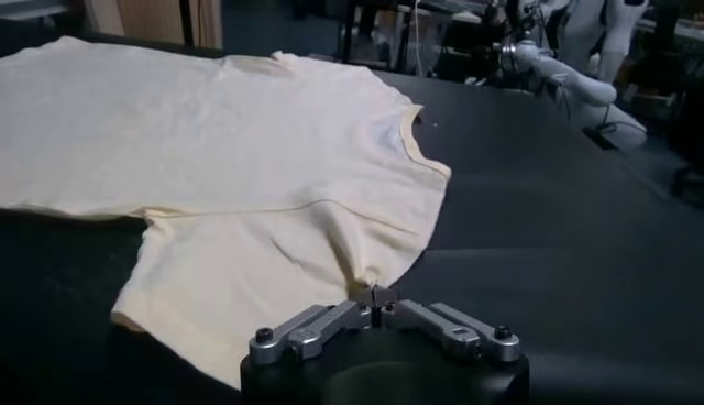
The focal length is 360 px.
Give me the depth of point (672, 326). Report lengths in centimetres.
~25.0 cm.
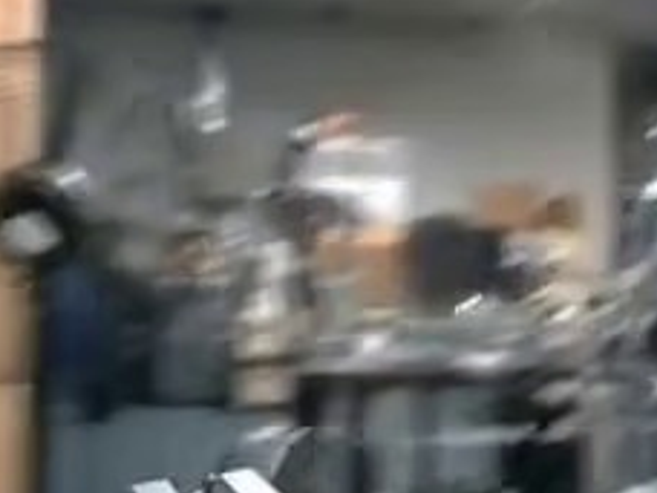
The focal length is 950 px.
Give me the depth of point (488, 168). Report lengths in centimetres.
~745.8 cm.
